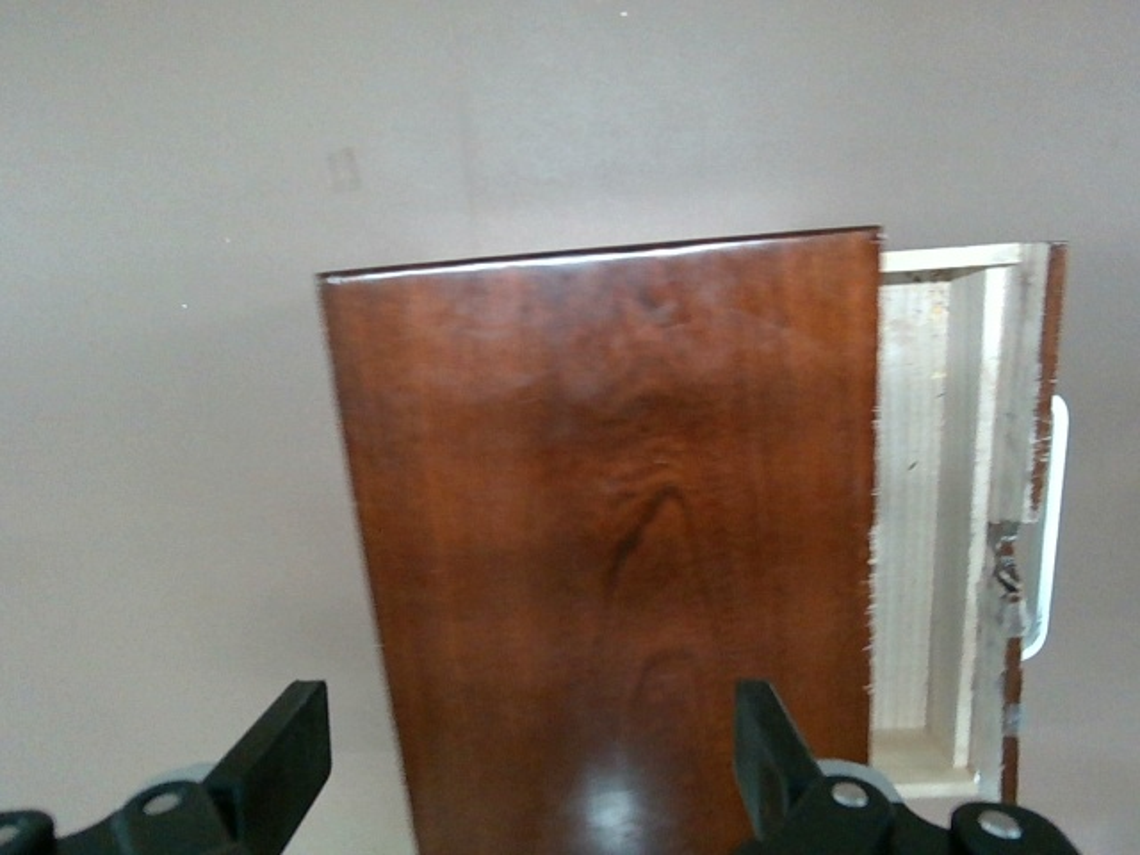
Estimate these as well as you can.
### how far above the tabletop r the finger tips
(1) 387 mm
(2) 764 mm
1

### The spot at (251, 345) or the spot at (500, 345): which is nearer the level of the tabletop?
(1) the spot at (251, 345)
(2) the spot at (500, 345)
1

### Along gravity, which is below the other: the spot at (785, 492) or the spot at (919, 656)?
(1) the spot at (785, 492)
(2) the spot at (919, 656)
2

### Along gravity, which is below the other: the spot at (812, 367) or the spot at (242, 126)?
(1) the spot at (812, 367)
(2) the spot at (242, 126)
2

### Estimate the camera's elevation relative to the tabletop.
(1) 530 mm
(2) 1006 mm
1

